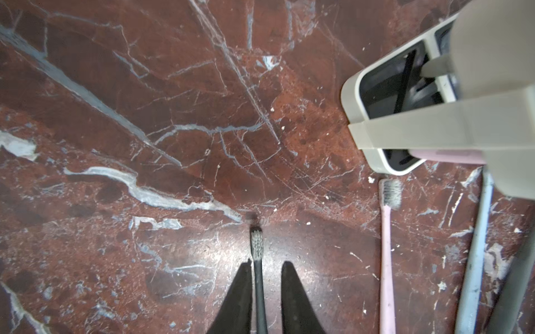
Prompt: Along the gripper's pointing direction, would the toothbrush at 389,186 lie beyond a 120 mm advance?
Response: no

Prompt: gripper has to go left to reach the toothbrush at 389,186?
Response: no

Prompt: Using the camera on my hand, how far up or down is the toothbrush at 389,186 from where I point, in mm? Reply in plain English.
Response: Just 6 mm up.

